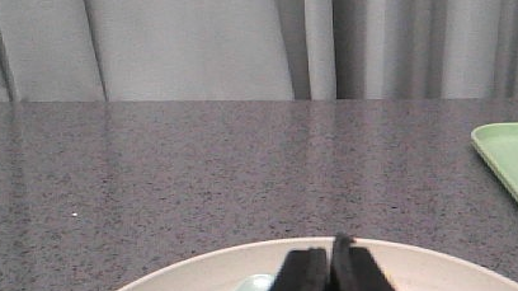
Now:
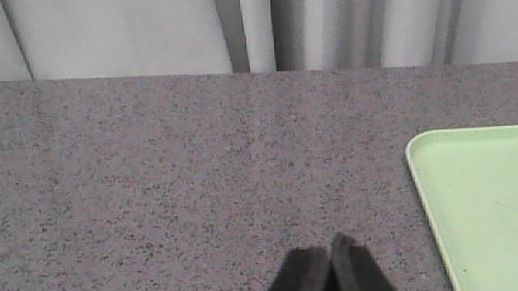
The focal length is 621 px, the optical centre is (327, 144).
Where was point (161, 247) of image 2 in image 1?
[222, 197]
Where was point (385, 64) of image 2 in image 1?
[446, 95]
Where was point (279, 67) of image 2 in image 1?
[341, 97]
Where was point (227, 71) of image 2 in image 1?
[290, 99]
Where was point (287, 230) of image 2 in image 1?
[351, 190]
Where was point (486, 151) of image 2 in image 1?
out of view
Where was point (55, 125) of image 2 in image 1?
[123, 126]
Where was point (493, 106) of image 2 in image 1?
out of view
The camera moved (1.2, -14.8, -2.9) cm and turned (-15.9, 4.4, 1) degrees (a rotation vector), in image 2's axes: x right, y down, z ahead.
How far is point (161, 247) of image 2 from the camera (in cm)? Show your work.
In image 1: (222, 197)
Lens distortion: small
Corrected for the turn = (222, 197) rotated by (15.9, -4.4, -1) degrees = (169, 25)
Disparity in y = 25 - 247 = -222 px
Pixels from centre = 25 - 144 = -119 px
Depth = (focal length · move down - pixels from centre · move ahead) / disparity = (621 · (-14.8) - (-119) · (-2.9)) / (-222) = (-9190.8 - 345.1) / (-222) = -9535.9 / (-222) = 43.0 cm
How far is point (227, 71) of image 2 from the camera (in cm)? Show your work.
In image 1: (290, 99)
Lens distortion: small
Corrected for the turn = (290, 99) rotated by (15.9, -4.4, -1) degrees = (235, -83)
Disparity in y = -83 - 71 = -154 px
Pixels from centre = -83 - 144 = -227 px
Depth = (focal length · move down - pixels from centre · move ahead) / disparity = (621 · (-14.8) - (-227) · (-2.9)) / (-154) = (-9190.8 - 658.3) / (-154) = -9849.1 / (-154) = 64.0 cm
